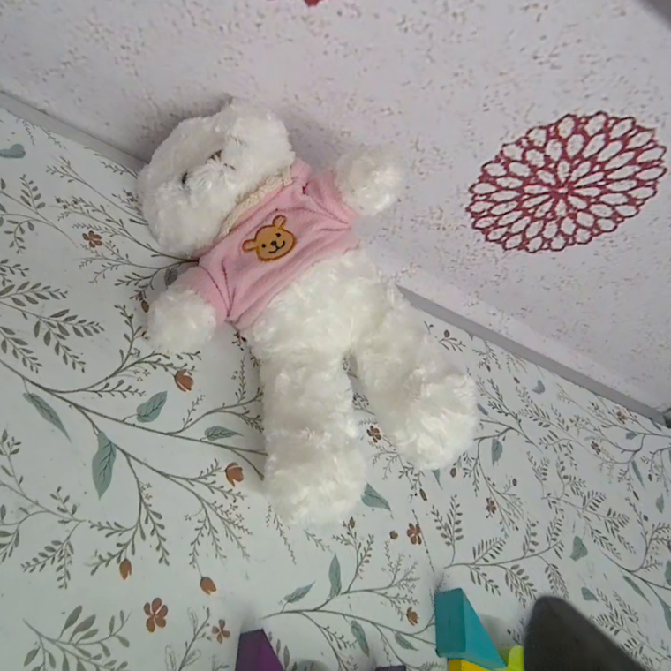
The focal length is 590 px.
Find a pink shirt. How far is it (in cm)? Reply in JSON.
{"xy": [294, 232], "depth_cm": 44.0}
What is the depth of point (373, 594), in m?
0.433
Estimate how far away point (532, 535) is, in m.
0.541
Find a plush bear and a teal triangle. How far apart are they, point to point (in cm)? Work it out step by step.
Plush bear: at (235, 202), depth ≈ 43.9 cm
Teal triangle: at (459, 633), depth ≈ 42.9 cm
Offset in the image plane ≈ 33.7 cm
Depth offset = 43.9 - 42.9 = 1.0 cm
Total distance = sqrt(offset in the image plane^2 + depth offset^2) = sqrt(33.7^2 + 1.0^2) = 33.7 cm
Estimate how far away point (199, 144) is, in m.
0.456
